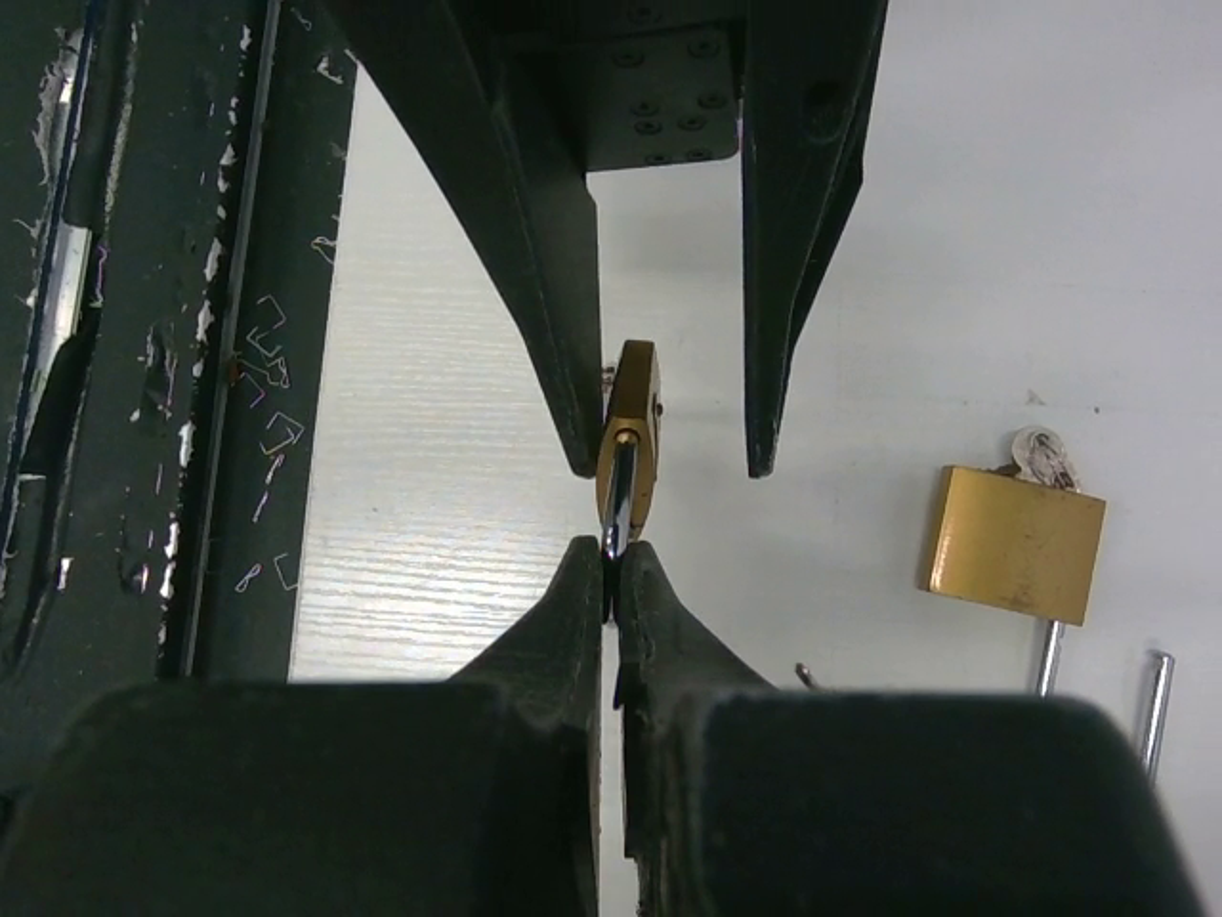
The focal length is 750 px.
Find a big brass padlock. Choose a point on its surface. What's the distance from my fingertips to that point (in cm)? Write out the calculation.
Where the fingertips would meet: pixel (614, 560), depth ≈ 14.9 cm
Big brass padlock: pixel (1012, 543), depth ≈ 25.3 cm
Forward = object depth - fingertip depth = 25.3 - 14.9 = 10.4 cm
Right of the fingertips ≈ 13.5 cm
Down from the fingertips ≈ 0.7 cm
Total distance = √(forward² + right² + down²) = √(10.4² + 13.5² + 0.7²) = 17.1 cm
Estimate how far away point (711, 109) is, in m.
0.161
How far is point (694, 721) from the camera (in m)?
0.036
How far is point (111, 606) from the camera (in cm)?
26.0
